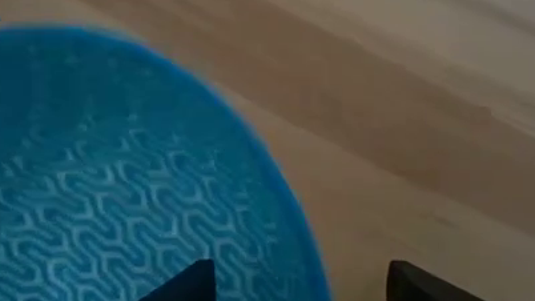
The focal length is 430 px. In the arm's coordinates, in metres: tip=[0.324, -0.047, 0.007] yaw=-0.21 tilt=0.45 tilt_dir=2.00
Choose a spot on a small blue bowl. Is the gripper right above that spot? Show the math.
Small blue bowl: pixel (59, 211)
Where the gripper would land: (305, 269)
Offset right in the picture ≈ -0.064 m
Offset up in the picture ≈ 0.015 m
Picture right, in the arm's axes = (cos(yaw), sin(yaw)) = (cos(-0.21), sin(-0.21)) = (0.978, -0.208)
Picture up, in the arm's axes = (-sin(yaw), cos(yaw)) = (0.208, 0.978)
Move = offset right × picture right + offset up × picture up = -0.064 × (0.978, -0.208) + 0.015 × (0.208, 0.978) = (-0.059, 0.028) m
New position = tip + move = (0.324, -0.047) + (-0.059, 0.028) = (0.265, -0.019) m
Distance to move = √((-0.059)² + 0.028²) = 0.065 m
Lined up (within 0.02 m)? 0.065 ≥ 0.02, so no
